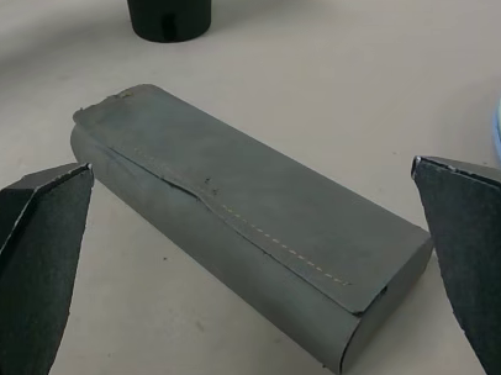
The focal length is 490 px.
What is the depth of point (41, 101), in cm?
28.7
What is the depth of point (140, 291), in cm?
17.8
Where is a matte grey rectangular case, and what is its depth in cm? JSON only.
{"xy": [247, 216], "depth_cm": 16.6}
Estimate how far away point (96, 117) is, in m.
0.22
